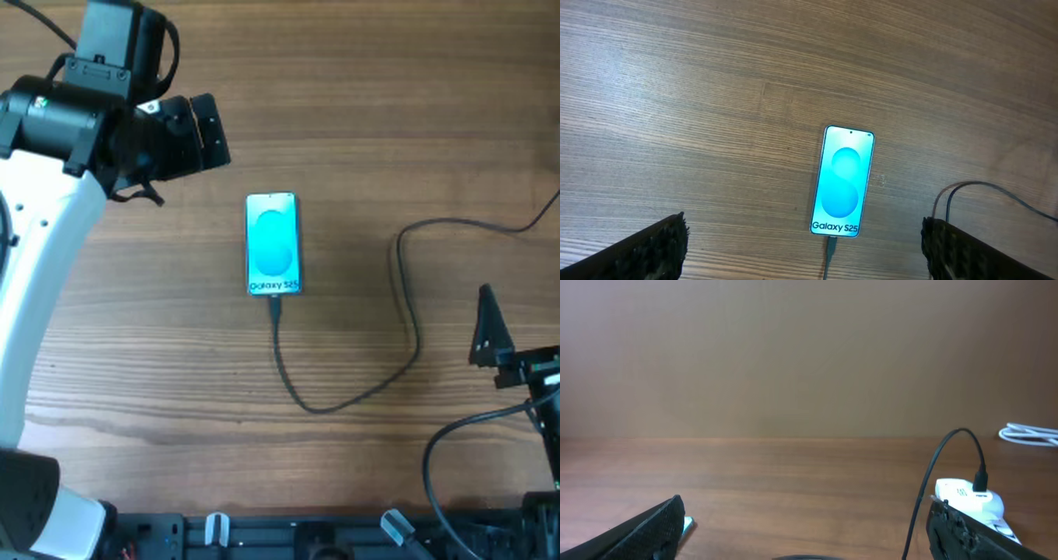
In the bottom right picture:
if the hand moves 30 cm straight ahead, does it still fall short of the socket at (969, 498)
(Y/N)
N
The socket at (969, 498) sideways from the fingers: how far? Give it in centimetres.
Right 20.4 cm
